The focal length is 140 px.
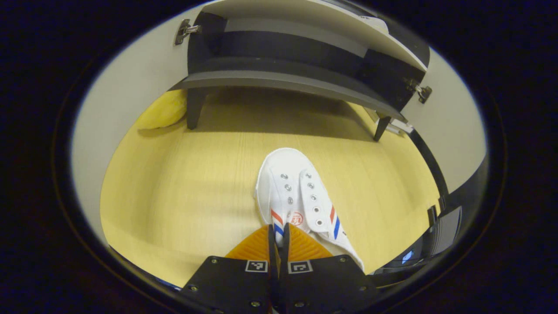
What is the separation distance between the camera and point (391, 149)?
0.323 metres

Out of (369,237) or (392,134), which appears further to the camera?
(392,134)

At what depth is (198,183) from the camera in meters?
0.180

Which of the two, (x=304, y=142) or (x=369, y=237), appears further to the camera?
(x=304, y=142)

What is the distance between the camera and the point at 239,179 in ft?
0.650

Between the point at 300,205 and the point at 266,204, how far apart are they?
0.130 ft

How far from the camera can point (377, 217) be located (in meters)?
0.187

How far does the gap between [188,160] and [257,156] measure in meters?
0.122

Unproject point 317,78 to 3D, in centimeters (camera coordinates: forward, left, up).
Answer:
(20.0, -6.5, 15.8)

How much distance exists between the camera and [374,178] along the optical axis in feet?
0.792

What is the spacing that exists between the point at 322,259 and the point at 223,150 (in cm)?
22.2

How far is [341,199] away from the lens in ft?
0.660

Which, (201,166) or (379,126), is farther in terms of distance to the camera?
(379,126)

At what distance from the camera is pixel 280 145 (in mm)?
252

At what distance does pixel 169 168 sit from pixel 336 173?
0.959 feet

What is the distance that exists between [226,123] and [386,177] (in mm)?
379

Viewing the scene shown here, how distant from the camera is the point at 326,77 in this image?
0.222 meters

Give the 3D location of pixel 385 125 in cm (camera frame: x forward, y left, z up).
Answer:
(28.6, -27.9, 9.8)

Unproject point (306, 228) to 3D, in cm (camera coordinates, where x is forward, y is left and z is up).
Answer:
(13.8, -2.9, -9.1)

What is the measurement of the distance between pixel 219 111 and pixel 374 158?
1.261 ft

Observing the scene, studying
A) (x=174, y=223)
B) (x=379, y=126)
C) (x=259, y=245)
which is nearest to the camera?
(x=259, y=245)

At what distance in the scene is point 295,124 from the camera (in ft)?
0.971

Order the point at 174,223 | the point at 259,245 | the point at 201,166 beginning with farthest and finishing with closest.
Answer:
the point at 201,166, the point at 174,223, the point at 259,245
